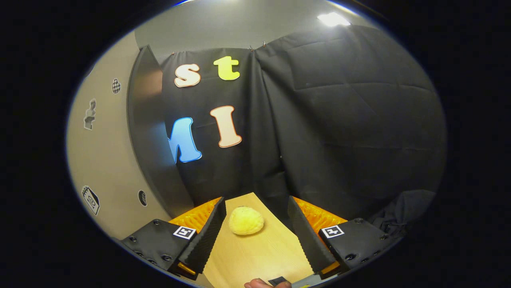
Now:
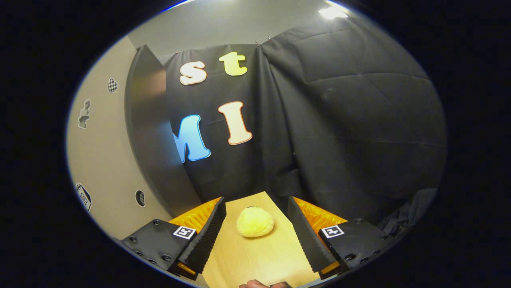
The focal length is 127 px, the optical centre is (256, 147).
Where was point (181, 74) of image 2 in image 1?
[176, 76]
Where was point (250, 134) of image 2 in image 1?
[239, 138]
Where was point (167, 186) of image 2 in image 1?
[164, 187]
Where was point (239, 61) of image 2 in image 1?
[233, 66]
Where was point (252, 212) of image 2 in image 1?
[243, 211]
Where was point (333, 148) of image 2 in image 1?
[319, 152]
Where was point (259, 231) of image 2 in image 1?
[250, 229]
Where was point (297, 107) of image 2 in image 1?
[285, 112]
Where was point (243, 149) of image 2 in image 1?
[233, 151]
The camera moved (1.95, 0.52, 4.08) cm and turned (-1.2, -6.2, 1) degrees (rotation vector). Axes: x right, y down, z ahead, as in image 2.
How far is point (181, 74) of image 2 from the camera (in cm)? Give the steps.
In image 1: (176, 76)
Lens distortion: too large to triangulate
Depth by eye ~ 63.1 cm
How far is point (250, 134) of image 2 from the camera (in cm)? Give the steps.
In image 1: (239, 138)
Lens distortion: small
Without the rotation = (239, 138) rotated by (1.2, 6.2, -1) degrees = (253, 136)
Shift in x = 253 - 250 = 3 px, too small to triangulate
Depth by eye ~ 85.0 cm
